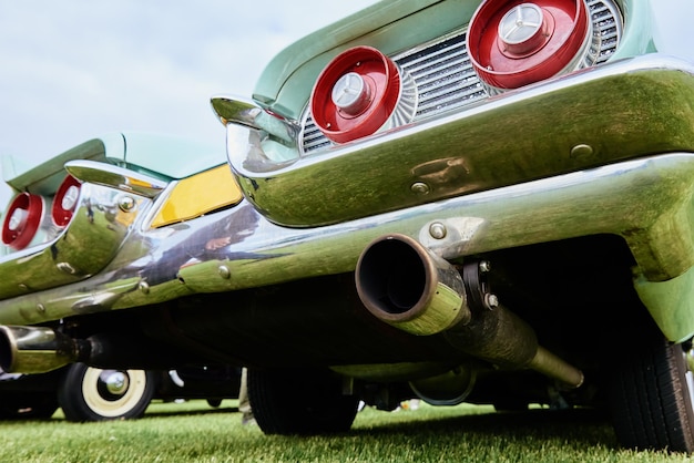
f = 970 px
0.09 m: is the chrome tail light housing near [361, 95] wider than that? Reply YES or NO.
YES
Please compute the straight-line distance between the chrome tail light housing near [361, 95] and the car wheel near [299, 402]. Roughly is fine.
0.9 m
